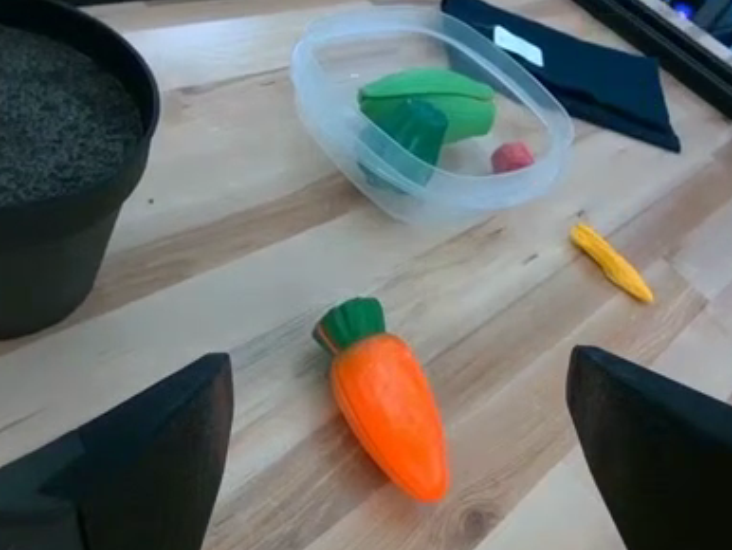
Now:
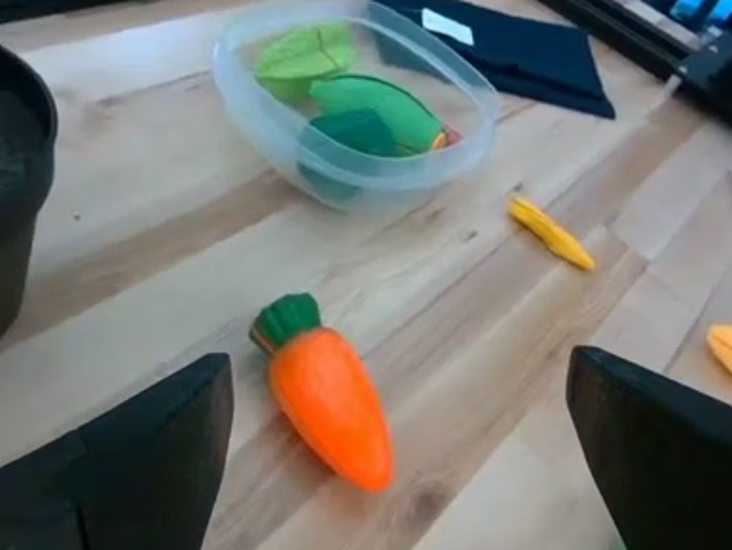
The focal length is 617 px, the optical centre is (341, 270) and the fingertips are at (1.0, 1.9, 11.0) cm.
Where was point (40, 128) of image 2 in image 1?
[139, 111]
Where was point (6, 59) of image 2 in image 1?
[115, 41]
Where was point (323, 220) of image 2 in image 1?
[385, 228]
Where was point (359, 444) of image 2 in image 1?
[416, 453]
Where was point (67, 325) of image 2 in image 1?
[136, 305]
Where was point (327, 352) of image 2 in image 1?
[391, 358]
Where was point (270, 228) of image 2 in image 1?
[334, 230]
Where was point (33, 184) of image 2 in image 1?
[129, 165]
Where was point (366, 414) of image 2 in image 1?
[426, 424]
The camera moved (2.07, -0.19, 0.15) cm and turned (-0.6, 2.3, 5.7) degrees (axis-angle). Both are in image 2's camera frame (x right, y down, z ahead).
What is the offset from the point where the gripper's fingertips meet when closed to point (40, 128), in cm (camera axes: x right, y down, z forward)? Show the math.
In image 1: (139, 111)
Lens distortion: small
Without the rotation = (139, 111) rotated by (0.6, -2.3, -5.7) degrees = (95, 124)
Disparity in x = 95 - 40 = 55 px
Pixels from centre = 95 - 341 = -246 px
Depth = (focal length × move right - pixels from centre × move ahead) / disparity = (617 × 2.07 - (-246) × 0.15) / 55 = (1277.19 - (-36.9)) / 55 = 1314.09 / 55 = 23.9 cm
Right of the camera = (x - centre x) × depth / focal length = (40 - 341) × 23.9 / 617 = -11.7 cm
Down from the camera = (y - centre y) × depth / focal length = (128 - 270) × 23.9 / 617 = -5.5 cm
From the fingertips = (right, down, depth) - fingertips = (-11.7, -5.5, 23.9) - (1.0, 1.9, 11.0) = (-12.7, -7.4, 12.9) cm
Between the fingers? no
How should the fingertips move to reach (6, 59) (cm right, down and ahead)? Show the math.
In image 1: (115, 41)
Lens distortion: small
Without the rotation = (115, 41) rotated by (0.6, -2.3, -5.7) degrees = (63, 55)
Disparity in x = 63 - 6 = 57 px
Pixels from centre = 63 - 341 = -278 px
Depth = (focal length × move right - pixels from centre × move ahead) / disparity = (617 × 2.07 - (-278) × 0.15) / 57 = (1277.19 - (-41.7)) / 57 = 1318.89 / 57 = 23.1 cm
Right of the camera ≈ -12.7 cm
Down from the camera ≈ -8.0 cm
From the fingertips = (right, down, depth) - fingertips = (-12.7, -8.0, 23.1) - (1.0, 1.9, 11.0) = (-13.7, -9.9, 12.1) cm
Between the fingers? no
